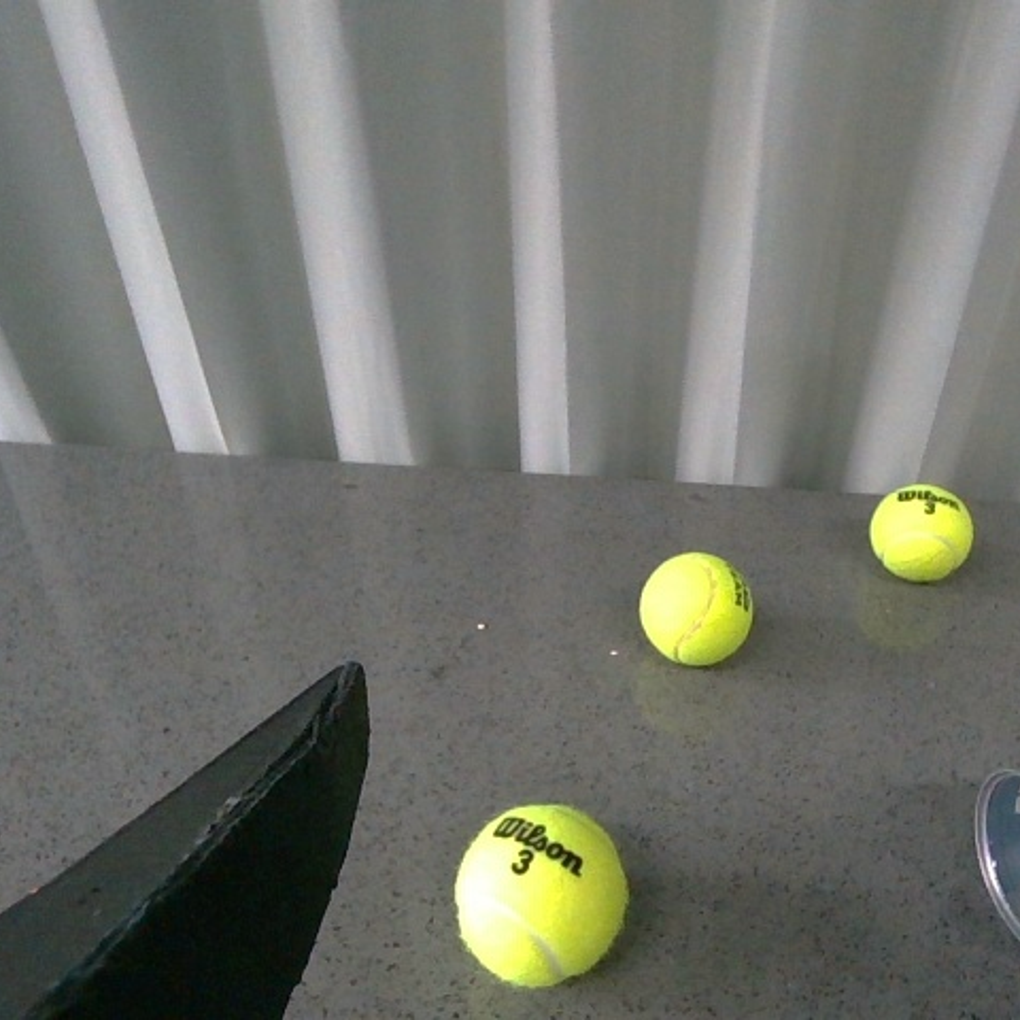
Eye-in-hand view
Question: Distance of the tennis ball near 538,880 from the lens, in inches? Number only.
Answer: 12.3

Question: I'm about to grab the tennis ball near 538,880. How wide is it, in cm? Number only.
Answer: 6.5

